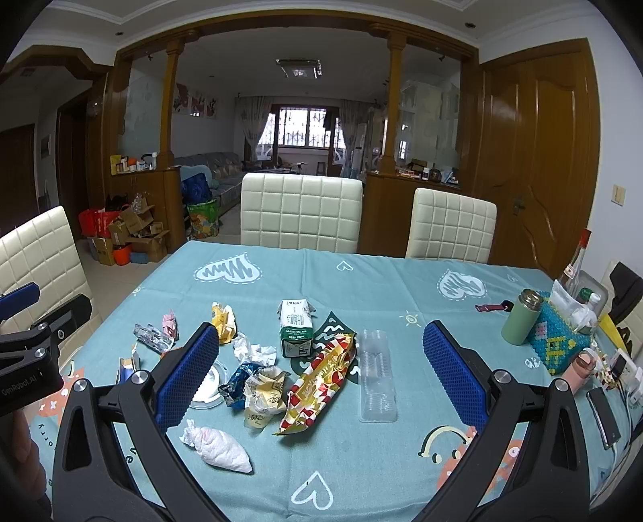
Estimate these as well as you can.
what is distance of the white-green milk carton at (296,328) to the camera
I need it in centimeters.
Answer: 35.8 cm
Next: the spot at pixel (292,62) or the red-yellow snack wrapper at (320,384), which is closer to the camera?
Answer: the red-yellow snack wrapper at (320,384)
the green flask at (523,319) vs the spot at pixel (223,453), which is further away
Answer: the green flask at (523,319)
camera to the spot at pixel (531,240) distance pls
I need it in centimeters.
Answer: 113.2 cm
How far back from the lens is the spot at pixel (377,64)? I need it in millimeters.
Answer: 2800 mm
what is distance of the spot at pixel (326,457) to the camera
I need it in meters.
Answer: 0.211 m
